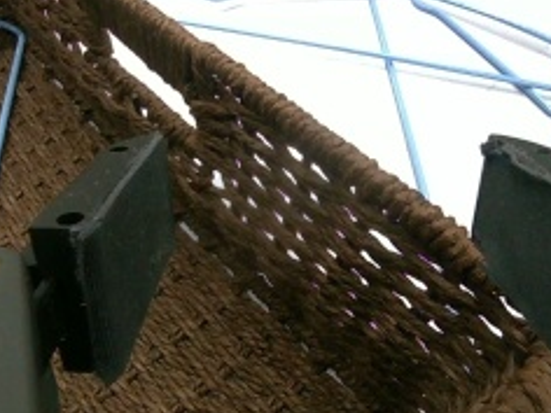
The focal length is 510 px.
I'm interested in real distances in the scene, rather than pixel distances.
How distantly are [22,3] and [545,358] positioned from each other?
1.082 ft

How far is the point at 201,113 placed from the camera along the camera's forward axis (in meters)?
0.195

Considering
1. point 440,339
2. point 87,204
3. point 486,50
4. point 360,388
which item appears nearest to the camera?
point 87,204

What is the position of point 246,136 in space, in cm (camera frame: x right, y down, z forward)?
(-1.0, -2.5, 18.2)

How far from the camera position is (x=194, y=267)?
250 millimetres

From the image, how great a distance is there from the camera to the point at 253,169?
19.0 centimetres

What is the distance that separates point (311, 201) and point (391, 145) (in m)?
0.155

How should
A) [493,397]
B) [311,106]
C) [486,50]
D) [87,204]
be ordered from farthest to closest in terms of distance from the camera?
[486,50] → [311,106] → [493,397] → [87,204]

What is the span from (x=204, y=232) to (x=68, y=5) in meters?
0.129

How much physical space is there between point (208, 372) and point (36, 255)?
15.4 cm

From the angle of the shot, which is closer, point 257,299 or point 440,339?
point 440,339

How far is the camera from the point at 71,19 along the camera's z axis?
0.258m

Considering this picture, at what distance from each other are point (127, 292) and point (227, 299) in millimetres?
154

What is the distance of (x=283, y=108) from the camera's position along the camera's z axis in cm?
15.8

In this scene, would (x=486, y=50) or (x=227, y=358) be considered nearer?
(x=227, y=358)

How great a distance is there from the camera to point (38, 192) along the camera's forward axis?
0.277 metres

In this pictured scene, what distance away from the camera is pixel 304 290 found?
7.70 inches

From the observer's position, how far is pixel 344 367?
8.50 inches

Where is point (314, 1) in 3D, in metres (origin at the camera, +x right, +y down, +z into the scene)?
(0.031, -0.163, 0.403)

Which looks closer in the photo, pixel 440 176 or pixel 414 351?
pixel 414 351

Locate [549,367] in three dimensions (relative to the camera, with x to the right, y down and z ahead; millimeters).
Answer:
(57, 33, 102)

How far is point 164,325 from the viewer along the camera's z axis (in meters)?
0.231

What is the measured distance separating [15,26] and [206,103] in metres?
0.234
